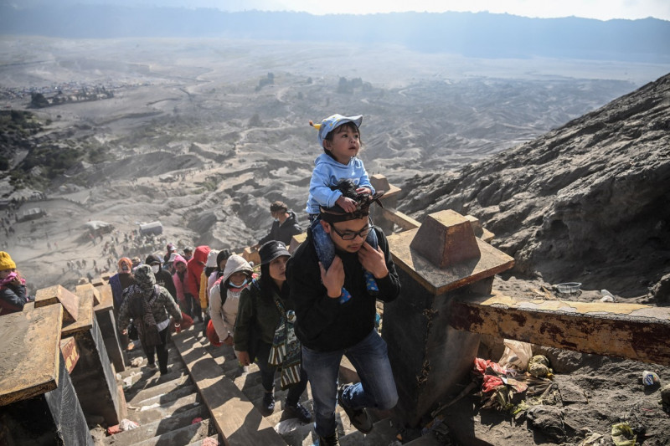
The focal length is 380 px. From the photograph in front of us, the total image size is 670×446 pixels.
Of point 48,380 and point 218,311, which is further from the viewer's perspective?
point 218,311

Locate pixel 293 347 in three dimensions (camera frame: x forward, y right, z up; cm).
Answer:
(316, -35, -105)

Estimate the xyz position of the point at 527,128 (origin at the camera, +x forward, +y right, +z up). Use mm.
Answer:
(60375, 30898, 15213)

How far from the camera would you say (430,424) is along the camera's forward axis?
104 inches

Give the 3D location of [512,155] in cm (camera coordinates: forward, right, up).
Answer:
(939, 445, 170)

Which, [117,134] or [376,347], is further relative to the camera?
[117,134]

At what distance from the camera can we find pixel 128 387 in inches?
184

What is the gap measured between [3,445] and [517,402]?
117 inches

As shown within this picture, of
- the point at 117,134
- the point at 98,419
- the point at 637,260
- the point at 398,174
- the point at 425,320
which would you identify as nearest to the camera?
the point at 425,320

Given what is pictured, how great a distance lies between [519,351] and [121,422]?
3.74 metres

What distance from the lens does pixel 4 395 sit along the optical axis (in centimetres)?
177

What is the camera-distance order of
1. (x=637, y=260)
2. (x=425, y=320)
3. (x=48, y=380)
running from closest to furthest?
(x=48, y=380) < (x=425, y=320) < (x=637, y=260)

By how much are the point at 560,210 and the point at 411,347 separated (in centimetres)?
391

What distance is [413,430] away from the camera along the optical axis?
8.86ft

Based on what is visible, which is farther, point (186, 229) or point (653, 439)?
point (186, 229)

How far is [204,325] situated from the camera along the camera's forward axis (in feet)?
19.4

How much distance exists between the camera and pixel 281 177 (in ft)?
120

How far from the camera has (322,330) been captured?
2.31m

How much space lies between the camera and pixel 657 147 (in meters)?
5.03

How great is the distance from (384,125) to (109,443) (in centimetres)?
6186

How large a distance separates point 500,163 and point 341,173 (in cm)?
747

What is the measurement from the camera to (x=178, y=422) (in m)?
3.46

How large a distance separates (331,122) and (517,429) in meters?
2.40
